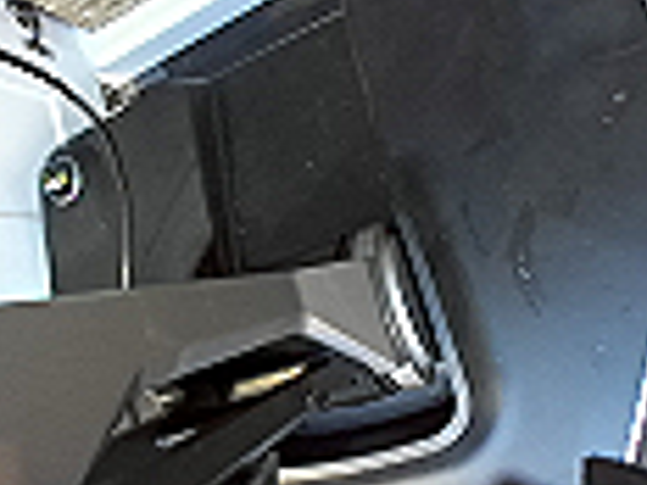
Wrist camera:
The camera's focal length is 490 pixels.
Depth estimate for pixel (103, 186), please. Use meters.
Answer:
0.564 m.
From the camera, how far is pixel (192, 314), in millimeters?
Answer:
182 mm.
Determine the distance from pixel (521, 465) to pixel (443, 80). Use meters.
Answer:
0.319 m.
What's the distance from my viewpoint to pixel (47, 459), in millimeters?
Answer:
119 mm.
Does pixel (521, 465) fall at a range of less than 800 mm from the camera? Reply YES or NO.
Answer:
YES.
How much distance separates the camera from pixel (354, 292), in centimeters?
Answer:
30.4 cm.
